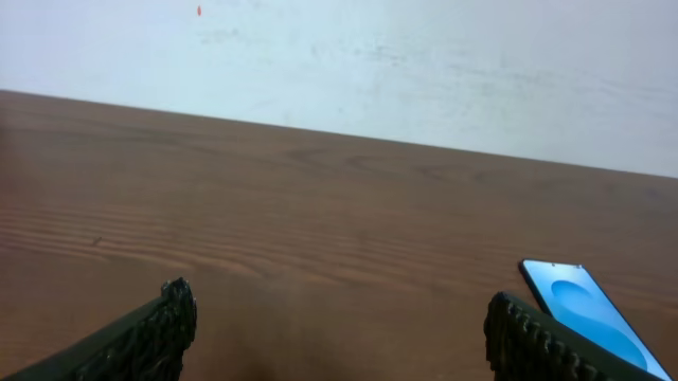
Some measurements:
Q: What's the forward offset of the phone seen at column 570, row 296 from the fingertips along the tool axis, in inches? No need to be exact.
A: 7 inches more.
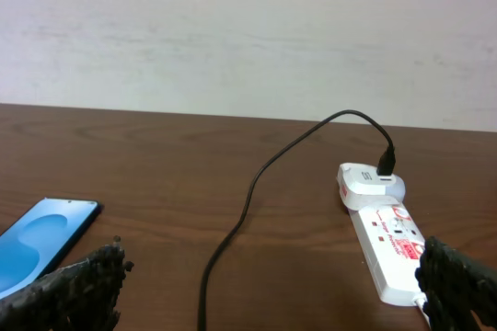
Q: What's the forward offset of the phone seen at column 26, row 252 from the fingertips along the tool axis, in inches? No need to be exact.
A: 6 inches more.
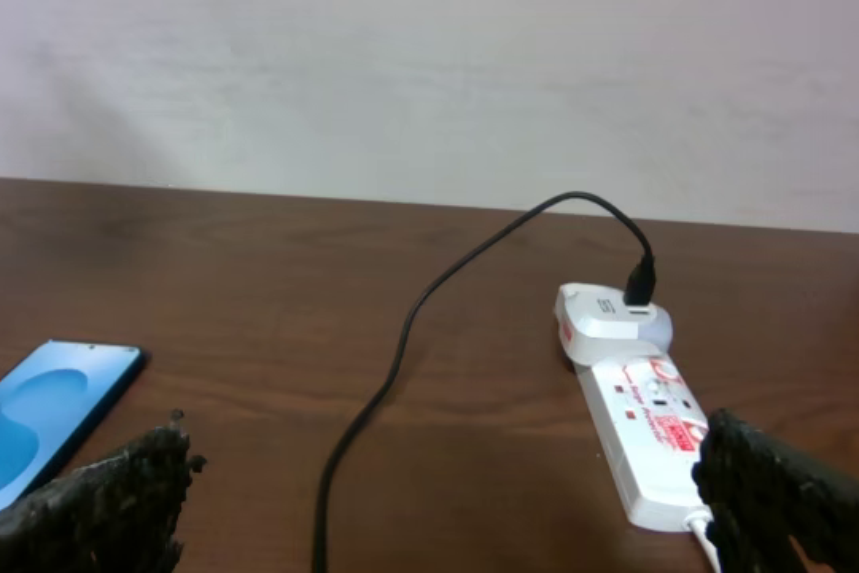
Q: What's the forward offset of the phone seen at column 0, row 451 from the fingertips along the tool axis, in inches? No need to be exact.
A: 5 inches more.
